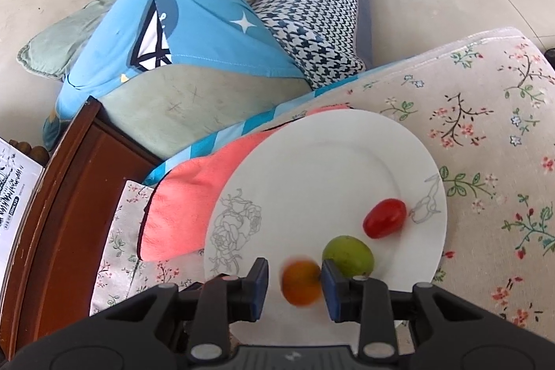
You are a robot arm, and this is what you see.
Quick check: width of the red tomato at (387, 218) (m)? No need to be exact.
0.02 m
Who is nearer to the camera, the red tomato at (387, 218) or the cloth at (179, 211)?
the red tomato
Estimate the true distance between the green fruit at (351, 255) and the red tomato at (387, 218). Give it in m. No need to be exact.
0.03 m
